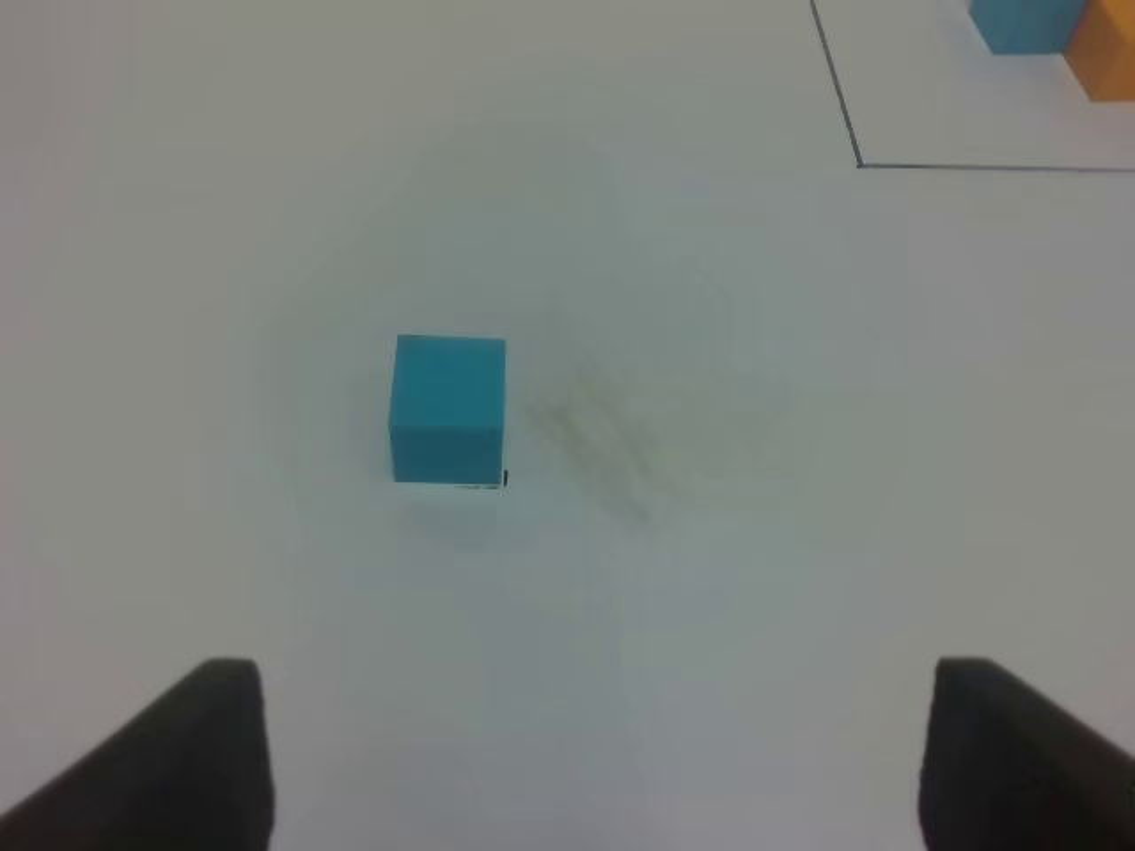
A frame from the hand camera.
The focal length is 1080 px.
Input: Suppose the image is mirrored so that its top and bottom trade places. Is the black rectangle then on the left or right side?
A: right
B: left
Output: A
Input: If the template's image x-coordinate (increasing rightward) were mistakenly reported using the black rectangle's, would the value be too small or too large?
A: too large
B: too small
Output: B
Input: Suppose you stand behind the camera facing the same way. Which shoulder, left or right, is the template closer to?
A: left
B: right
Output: B
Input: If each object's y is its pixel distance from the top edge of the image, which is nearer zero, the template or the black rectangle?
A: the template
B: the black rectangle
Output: A
